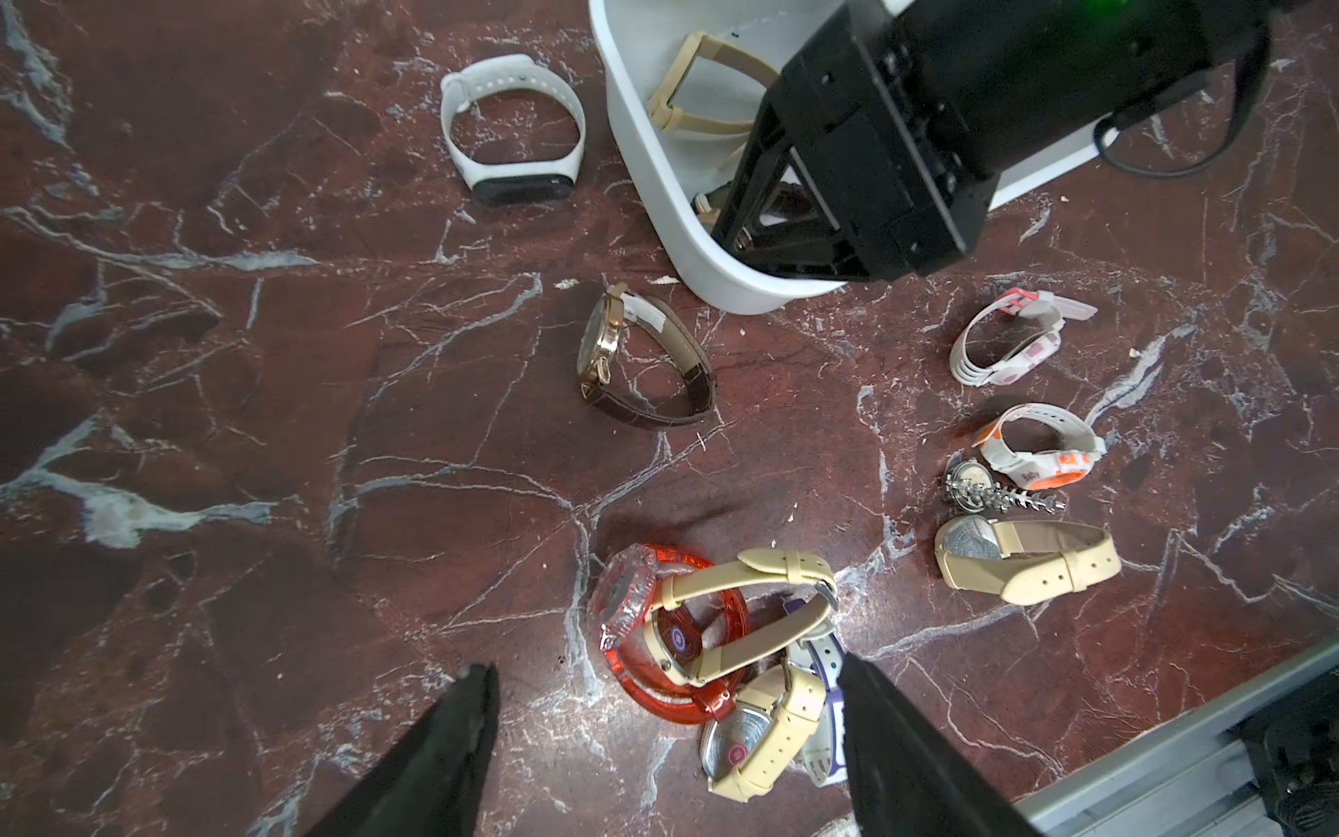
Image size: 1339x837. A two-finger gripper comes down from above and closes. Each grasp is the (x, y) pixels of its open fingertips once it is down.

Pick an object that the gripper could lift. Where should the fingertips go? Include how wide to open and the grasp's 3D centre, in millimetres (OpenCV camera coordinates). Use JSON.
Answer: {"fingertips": [[656, 722], [749, 520]], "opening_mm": 90, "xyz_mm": [16, 84, 209]}

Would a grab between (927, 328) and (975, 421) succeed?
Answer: No

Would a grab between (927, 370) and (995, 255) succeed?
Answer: No

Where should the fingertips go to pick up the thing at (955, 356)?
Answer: [[962, 395], [1036, 287]]

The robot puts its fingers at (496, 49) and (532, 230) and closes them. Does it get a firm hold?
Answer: Yes

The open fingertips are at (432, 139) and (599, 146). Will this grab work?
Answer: No

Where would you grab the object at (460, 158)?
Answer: [[490, 50], [533, 231]]

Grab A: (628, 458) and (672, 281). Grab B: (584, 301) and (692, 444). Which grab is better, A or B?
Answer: B

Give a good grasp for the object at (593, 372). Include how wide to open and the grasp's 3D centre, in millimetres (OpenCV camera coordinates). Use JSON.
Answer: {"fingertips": [[572, 307], [725, 422]], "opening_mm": 90, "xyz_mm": [-8, -23, 226]}

